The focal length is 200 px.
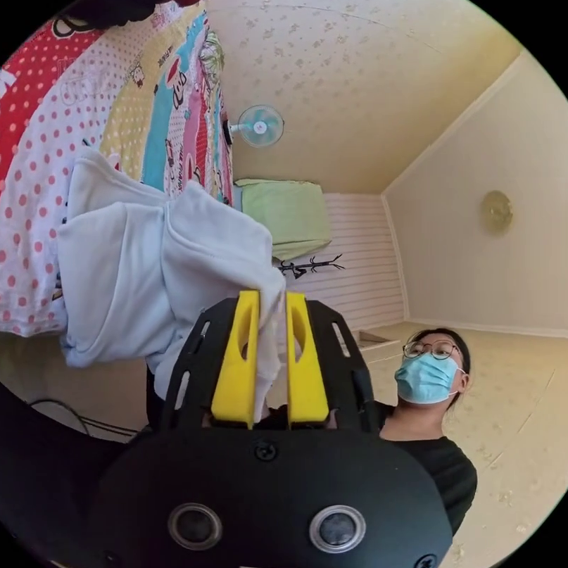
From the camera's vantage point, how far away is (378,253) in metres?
2.642

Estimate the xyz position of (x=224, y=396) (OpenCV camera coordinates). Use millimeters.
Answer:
(-21, 40, 62)

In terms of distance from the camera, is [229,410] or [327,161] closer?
[229,410]

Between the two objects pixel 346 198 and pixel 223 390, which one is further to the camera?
pixel 346 198

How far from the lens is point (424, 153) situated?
1.734 metres

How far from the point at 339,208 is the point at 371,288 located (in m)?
1.180

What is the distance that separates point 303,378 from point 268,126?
1602mm

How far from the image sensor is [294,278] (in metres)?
2.406

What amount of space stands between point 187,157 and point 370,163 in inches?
89.86

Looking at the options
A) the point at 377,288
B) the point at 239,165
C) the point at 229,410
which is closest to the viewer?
the point at 229,410

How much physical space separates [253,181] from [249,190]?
11.7cm

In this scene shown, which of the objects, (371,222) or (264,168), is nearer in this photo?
(264,168)

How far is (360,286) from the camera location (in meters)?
2.579

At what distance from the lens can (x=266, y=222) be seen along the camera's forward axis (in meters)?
2.067

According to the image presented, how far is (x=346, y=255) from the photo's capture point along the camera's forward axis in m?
2.564

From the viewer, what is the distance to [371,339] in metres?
2.270

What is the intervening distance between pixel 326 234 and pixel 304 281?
2.068ft

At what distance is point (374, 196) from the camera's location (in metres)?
2.703

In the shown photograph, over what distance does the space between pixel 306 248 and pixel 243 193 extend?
94.6cm

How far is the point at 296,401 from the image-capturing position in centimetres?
6.3

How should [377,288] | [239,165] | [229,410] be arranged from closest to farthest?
[229,410]
[239,165]
[377,288]

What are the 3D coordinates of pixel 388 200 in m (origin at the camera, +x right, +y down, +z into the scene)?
(1.576, -1.268, 2.662)

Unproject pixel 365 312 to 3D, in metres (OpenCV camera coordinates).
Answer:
(1.120, 0.382, 2.585)
